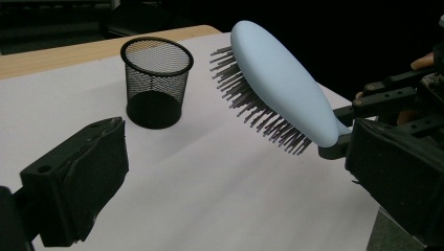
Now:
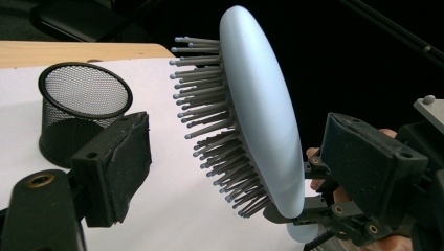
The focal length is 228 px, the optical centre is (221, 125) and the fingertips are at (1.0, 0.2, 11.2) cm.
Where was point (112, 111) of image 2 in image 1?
[179, 69]
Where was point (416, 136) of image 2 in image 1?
out of view
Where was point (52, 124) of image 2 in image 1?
[134, 96]
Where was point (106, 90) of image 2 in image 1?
[171, 55]
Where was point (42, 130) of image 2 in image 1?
[127, 100]
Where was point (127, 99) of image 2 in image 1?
[189, 61]
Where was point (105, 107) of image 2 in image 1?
[173, 67]
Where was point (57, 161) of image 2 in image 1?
[141, 122]
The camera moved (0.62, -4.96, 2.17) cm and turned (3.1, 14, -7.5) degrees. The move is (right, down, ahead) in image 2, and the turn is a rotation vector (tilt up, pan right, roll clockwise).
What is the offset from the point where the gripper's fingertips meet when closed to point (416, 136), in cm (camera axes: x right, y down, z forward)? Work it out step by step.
Match in image 1: out of view, so can't triangulate
Estimated depth ≈ 15.6 cm
Right of the camera ≈ 13.5 cm
Down from the camera ≈ 0.7 cm
From the fingertips = (right, down, depth) − fingertips = (13.5, 0.7, 15.6) − (1.0, 0.2, 11.2) = (12.5, 0.5, 4.4) cm
Between the fingers? no
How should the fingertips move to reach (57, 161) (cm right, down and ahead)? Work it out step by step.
Match in image 1: (141, 122)
Lens distortion: small
Without the rotation = (141, 122) rotated by (-3.1, -14, 7.5) degrees = (72, 119)
Shift in y = 119 − 161 = -42 px
Pixels from centre = 119 − 125 = -6 px
Depth = (focal length × move down − pixels from centre × move ahead) ÷ shift = (228 × (-4.96) − (-6) × 2.17) ÷ (-42) = (-1130.88 − (-13.02)) ÷ (-42) = -1117.86 ÷ (-42) = 26.6 cm
Right of the camera ≈ -19.4 cm
Down from the camera ≈ 4.3 cm
From the fingertips = (right, down, depth) − fingertips = (-19.4, 4.3, 26.6) − (1.0, 0.2, 11.2) = (-20.4, 4.1, 15.4) cm
Between the fingers? no
